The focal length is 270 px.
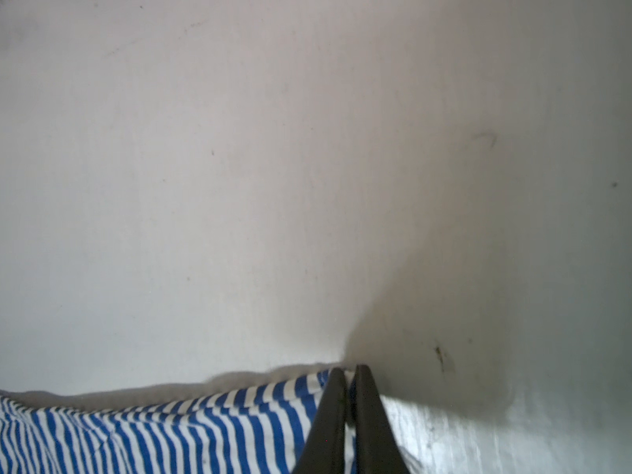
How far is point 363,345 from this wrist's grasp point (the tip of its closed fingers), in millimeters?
14

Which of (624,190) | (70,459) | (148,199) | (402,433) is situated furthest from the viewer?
(70,459)

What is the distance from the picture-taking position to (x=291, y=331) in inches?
4.31

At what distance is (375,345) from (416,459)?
0.136 ft

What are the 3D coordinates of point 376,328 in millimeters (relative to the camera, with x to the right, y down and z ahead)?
(23, 31, 96)

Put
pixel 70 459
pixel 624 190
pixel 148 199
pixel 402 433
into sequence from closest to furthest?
1. pixel 624 190
2. pixel 402 433
3. pixel 148 199
4. pixel 70 459

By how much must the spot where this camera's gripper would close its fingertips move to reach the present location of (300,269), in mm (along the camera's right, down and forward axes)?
(-16, -38, 10)

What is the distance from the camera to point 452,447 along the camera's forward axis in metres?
0.09

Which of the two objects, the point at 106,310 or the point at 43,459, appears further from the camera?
the point at 43,459

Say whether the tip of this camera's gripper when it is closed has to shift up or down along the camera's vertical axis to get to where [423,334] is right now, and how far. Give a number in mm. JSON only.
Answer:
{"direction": "up", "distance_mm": 18}

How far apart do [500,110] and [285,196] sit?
0.08 meters

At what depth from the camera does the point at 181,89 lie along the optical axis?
119 mm

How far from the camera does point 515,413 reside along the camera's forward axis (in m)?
0.08

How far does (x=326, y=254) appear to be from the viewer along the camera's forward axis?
10.1 centimetres

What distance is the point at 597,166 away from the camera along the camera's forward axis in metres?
0.07

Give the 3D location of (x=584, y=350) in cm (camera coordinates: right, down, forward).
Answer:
(8.0, 3.2, 7.1)

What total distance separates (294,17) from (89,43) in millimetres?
107

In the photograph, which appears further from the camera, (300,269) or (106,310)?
(106,310)

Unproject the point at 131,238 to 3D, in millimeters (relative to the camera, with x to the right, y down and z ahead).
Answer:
(-88, 1, 138)

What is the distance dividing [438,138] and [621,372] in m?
0.08

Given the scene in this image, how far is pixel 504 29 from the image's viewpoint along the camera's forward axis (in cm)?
7.2

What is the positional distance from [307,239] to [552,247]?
0.08 metres

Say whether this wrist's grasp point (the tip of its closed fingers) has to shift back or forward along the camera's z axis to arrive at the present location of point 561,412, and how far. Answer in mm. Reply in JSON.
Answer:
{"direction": "back", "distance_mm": 20}

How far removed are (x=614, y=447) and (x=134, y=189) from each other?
20.1cm

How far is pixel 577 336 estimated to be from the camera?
0.07m

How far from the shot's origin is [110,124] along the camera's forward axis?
136mm

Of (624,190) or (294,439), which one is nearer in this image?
(624,190)
